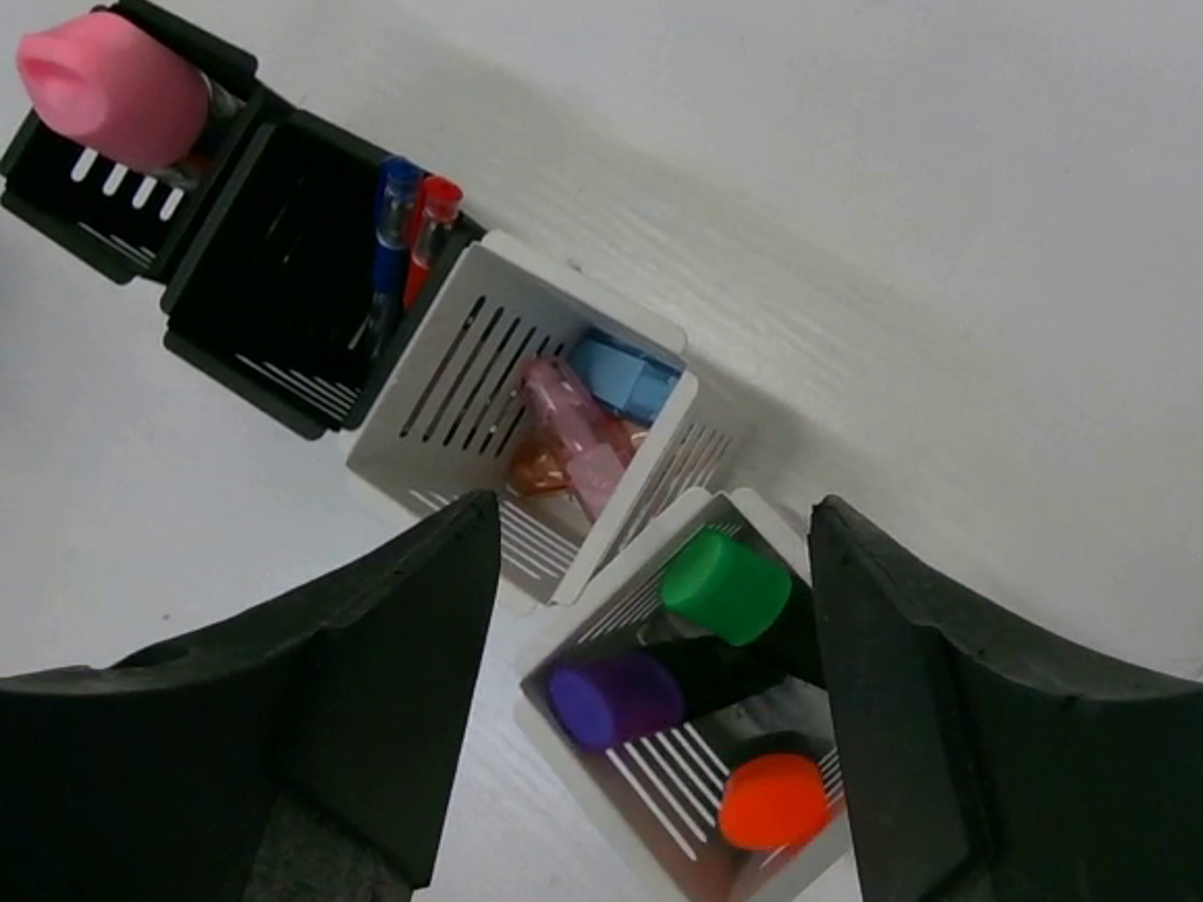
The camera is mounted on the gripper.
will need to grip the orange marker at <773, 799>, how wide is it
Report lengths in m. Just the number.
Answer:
0.027
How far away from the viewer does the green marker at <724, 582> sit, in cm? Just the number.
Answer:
22.0
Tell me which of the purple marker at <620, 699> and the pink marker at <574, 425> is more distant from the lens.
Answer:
pink marker
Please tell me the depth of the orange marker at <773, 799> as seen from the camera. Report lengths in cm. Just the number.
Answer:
19.5
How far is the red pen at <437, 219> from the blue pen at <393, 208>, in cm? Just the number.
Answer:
2.1
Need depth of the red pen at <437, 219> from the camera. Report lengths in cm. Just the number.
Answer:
22.4
